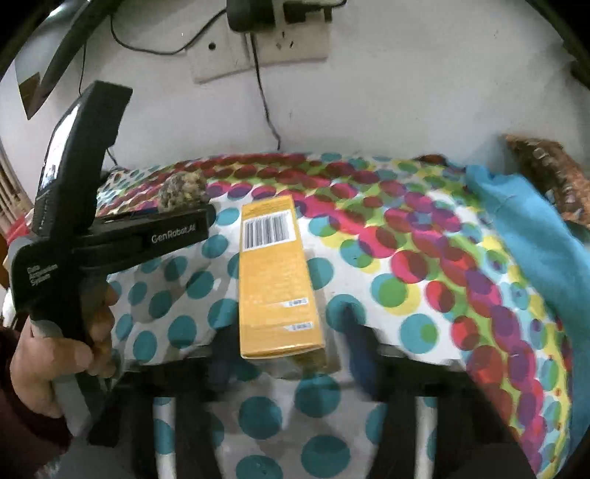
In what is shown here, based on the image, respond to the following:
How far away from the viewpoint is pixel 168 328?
13.7 cm

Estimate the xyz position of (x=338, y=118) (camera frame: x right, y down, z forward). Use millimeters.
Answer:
(50, -150, 223)

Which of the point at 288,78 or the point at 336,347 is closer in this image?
the point at 336,347

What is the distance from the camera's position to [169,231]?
107mm

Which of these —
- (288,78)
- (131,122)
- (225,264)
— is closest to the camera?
(225,264)

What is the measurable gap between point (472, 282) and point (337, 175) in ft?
0.527

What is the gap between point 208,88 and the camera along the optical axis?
0.222m

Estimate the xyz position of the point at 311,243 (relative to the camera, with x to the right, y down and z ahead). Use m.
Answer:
(0.013, -0.006, 0.167)

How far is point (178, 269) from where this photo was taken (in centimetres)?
17.2

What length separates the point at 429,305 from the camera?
120 mm

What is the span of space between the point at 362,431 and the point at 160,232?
14.4cm

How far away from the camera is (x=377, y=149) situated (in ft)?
0.778

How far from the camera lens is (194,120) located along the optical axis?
26.4cm

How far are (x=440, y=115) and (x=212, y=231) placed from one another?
26.8 cm

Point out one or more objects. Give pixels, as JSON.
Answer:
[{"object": "blue cloth", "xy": [534, 235]}, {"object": "yellow box", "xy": [277, 276]}]

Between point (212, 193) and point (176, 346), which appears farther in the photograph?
point (212, 193)

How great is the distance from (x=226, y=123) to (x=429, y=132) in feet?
0.839

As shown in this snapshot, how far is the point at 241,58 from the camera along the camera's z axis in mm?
181
